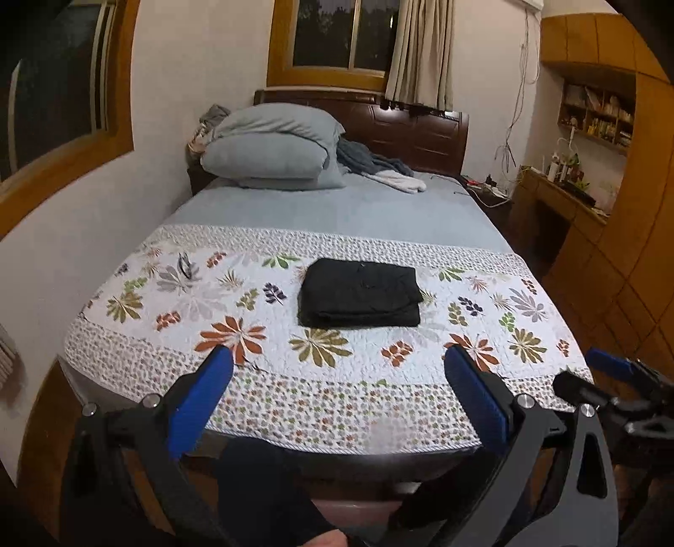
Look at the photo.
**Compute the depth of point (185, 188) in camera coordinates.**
roughly 6.1 ft

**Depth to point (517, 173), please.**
roughly 6.5 ft

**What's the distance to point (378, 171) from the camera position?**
roughly 5.2 ft

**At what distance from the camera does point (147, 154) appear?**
roughly 4.1 ft

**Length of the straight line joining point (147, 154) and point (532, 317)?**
roughly 7.4 ft

